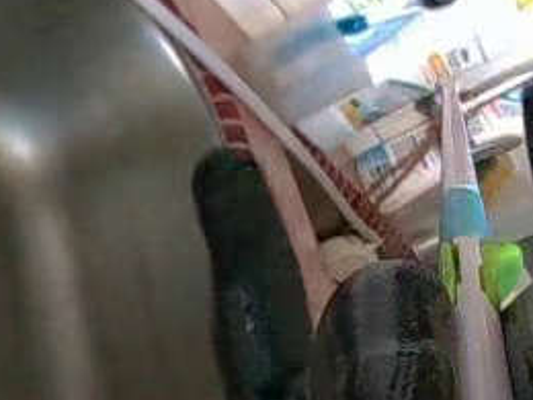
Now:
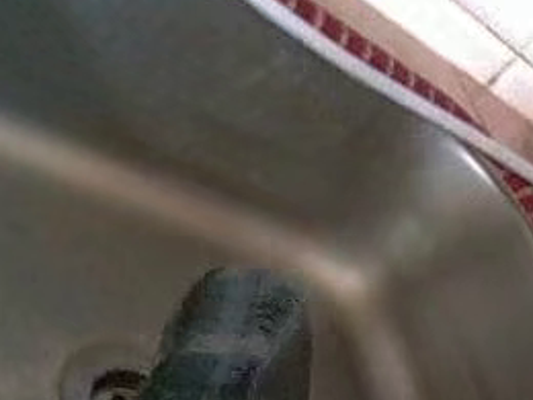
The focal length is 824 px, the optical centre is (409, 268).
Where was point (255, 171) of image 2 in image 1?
out of view
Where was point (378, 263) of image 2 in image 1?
[54, 140]
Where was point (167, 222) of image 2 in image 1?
out of view
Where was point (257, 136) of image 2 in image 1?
out of view
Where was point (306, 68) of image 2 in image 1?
out of view
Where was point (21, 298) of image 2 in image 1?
out of view
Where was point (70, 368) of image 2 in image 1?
out of view
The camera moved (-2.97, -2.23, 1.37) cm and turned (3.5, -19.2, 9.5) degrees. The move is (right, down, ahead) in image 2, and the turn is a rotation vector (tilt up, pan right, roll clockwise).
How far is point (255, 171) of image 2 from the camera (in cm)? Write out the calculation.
In image 1: out of view, so can't triangulate
Depth ≈ 50.7 cm
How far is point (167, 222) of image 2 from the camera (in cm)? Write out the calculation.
In image 1: out of view, so can't triangulate
Depth ≈ 49.1 cm
